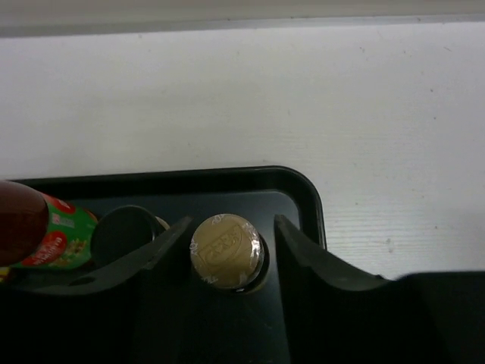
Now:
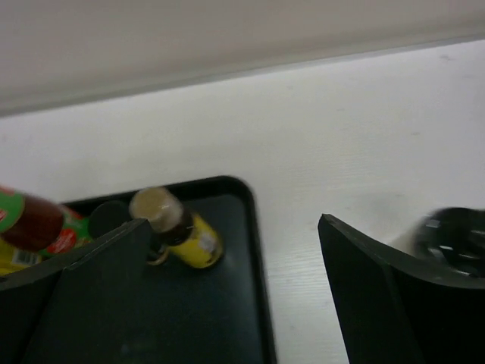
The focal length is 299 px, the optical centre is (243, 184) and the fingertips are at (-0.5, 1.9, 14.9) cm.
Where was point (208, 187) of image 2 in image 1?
[247, 179]
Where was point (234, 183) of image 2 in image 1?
[292, 179]
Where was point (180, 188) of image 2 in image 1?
[205, 176]
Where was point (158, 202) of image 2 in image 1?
[246, 243]
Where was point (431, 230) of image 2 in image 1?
out of view
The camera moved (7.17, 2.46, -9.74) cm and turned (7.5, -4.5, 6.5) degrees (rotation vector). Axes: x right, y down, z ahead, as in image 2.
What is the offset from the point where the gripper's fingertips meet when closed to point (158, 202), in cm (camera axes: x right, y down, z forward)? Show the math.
Match in image 1: (246, 243)
Lens distortion: small
With the camera's turn undone = (246, 243) rotated by (-7.5, 4.5, -6.5) degrees = (279, 283)
Shift in x = 279 - 158 = 121 px
Pixels from centre = 279 - 243 = 36 px
Depth = (focal length * move right - pixels from centre * move ahead) / shift = (299 * 7.17 - 36 * (-9.74)) / 121 = (2143.83 - (-350.64)) / 121 = 2494.47 / 121 = 20.6 cm
Right of the camera = (x - centre x) * depth / focal length = (158 - 243) * 20.6 / 299 = -5.9 cm
Down from the camera = (y - centre y) * depth / focal length = (202 - 184) * 20.6 / 299 = 1.2 cm
From the fingertips = (right, down, depth) - fingertips = (-5.9, 1.2, 20.6) - (-0.5, 1.9, 14.9) = (-5.4, -0.7, 5.7) cm
If I closed now, would that point be between the fingertips? no
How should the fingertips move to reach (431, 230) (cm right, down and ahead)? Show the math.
Match in image 1: out of view, so can't triangulate
Depth ~ 21.9 cm
Right of the camera = (x - centre x) * depth / focal length = (431 - 243) * 21.9 / 299 = 13.8 cm
Down from the camera = (y - centre y) * depth / focal length = (230 - 184) * 21.9 / 299 = 3.4 cm
From the fingertips = (right, down, depth) - fingertips = (13.8, 3.4, 21.9) - (-0.5, 1.9, 14.9) = (14.3, 1.5, 7.0) cm
If I closed now, would that point be between the fingertips? no
